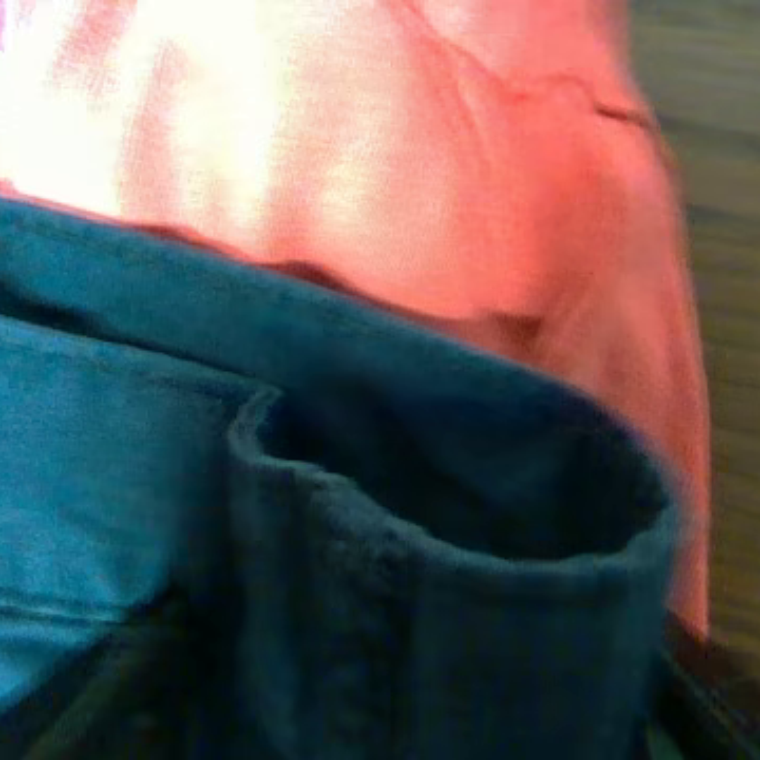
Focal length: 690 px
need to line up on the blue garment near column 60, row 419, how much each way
left 4.7 cm, then up 2.5 cm
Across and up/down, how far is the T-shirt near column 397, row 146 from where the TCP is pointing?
right 0.1 cm, then up 6.0 cm
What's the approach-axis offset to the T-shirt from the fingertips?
2.3 cm
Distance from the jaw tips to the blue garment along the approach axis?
1.3 cm
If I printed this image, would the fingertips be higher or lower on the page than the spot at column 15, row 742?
higher
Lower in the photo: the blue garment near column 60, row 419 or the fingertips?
the fingertips
